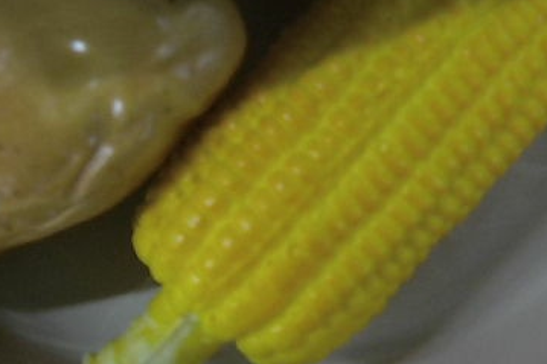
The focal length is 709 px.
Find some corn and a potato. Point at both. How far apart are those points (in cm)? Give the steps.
Corn: pixel (410, 152), depth ≈ 12.7 cm
Potato: pixel (0, 121), depth ≈ 12.1 cm
Offset in the image plane ≈ 7.2 cm
Depth offset = 12.7 − 12.1 = 0.6 cm
Total distance = √(offset in the image plane² + depth offset²) = √(7.2² + 0.6²) = 7.2 cm
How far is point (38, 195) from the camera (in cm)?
12.5
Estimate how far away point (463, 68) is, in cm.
12.7
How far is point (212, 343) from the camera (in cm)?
13.5
